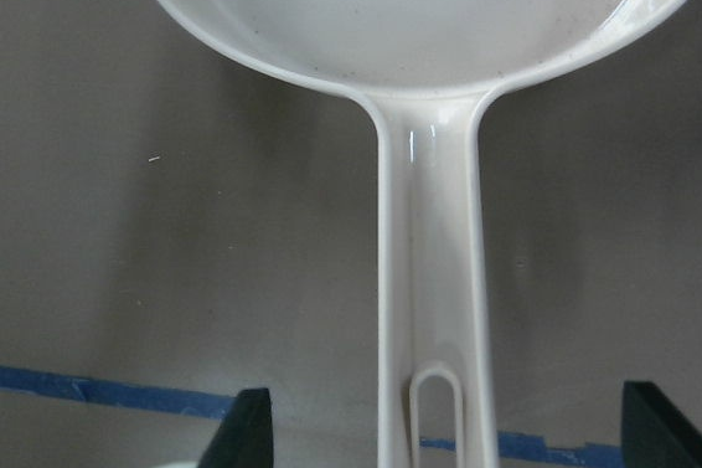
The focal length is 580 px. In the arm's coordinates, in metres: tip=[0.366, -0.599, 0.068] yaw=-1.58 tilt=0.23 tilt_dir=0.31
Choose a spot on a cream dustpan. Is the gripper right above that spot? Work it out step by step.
Cream dustpan: at (423, 16)
Going straight down, the gripper lands at: (441, 397)
Gap right in the picture ~ -0.004 m
Gap up in the picture ~ 0.136 m
Picture right, in the arm's axes = (cos(yaw), sin(yaw)) = (cos(-1.58), sin(-1.58)) = (-0.009, -1.000)
Picture up, in the arm's axes = (-sin(yaw), cos(yaw)) = (1.000, -0.009)
Move = gap right * picture right + gap up * picture up = -0.004 * (-0.009, -1.000) + 0.136 * (1.000, -0.009) = (0.136, 0.003) m
Goal = tip + move = (0.366, -0.599) + (0.136, 0.003) = (0.502, -0.596) m
Length of the move = sqrt(0.136**2 + 0.003**2) = 0.136 m
Lined up (within 0.02 m)? 0.136 >= 0.02, so no
